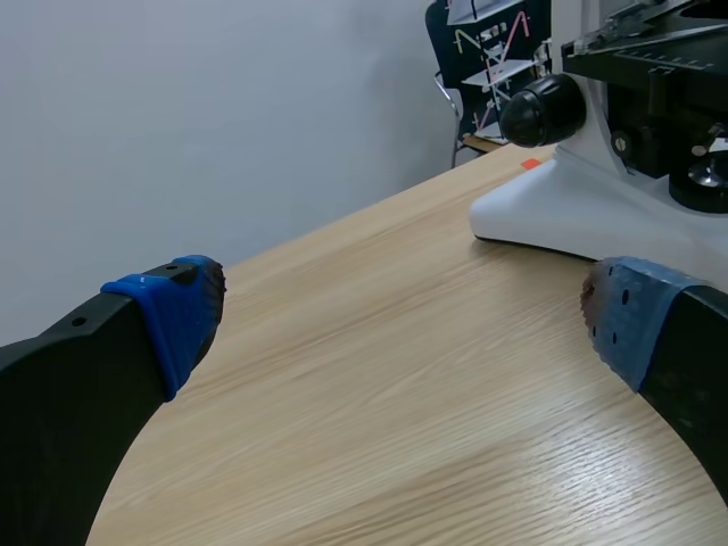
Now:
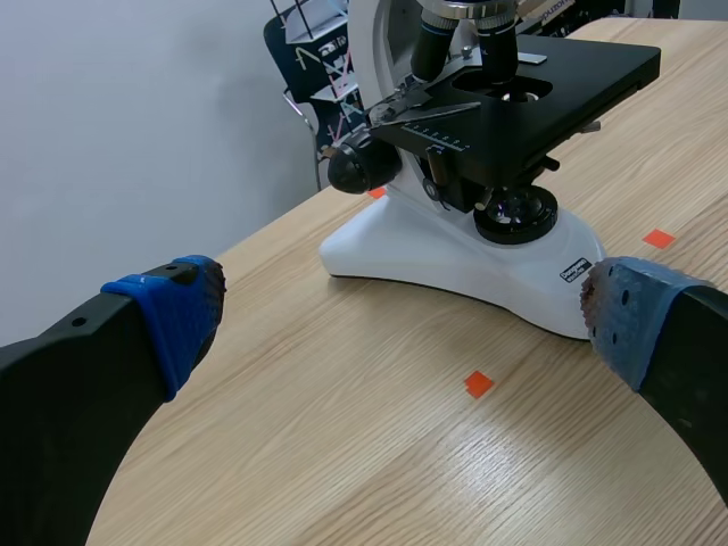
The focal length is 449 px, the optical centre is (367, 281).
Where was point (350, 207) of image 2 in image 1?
[503, 177]
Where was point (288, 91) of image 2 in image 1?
[439, 74]
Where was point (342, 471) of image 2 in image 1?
[471, 427]
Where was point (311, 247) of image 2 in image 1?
[456, 211]
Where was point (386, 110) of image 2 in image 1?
[595, 38]
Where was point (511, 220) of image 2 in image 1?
[722, 184]
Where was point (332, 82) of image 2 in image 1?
[488, 67]
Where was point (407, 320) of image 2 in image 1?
[560, 291]
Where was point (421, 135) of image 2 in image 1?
[642, 60]
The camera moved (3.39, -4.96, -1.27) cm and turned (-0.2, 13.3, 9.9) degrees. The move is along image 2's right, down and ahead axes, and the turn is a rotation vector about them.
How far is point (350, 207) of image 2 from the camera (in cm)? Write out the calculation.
Match in image 1: (503, 177)
Lens distortion: small
With the camera's turn undone = (503, 177) rotated by (0.2, -13.3, -9.9) degrees = (376, 167)
Parallax in y = 167 - 207 = -40 px
Pixels from centre = 167 - 281 = -114 px
Depth = (focal length × move down - pixels from centre × move ahead) / parallax = (449 × (-4.96) - (-114) × (-1.27)) / (-40) = (-2227.04 - 144.78) / (-40) = -2371.82 / (-40) = 59.3 cm
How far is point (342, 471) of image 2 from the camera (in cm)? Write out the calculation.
Match in image 1: (471, 427)
Lens distortion: small
With the camera's turn undone = (471, 427) rotated by (0.2, -13.3, -9.9) degrees = (388, 410)
Parallax in y = 410 - 471 = -61 px
Pixels from centre = 410 - 281 = 129 px
Depth = (focal length × move down - pixels from centre × move ahead) / parallax = (449 × (-4.96) - 129 × (-1.27)) / (-61) = (-2227.04 - (-163.83)) / (-61) = -2063.21 / (-61) = 33.8 cm
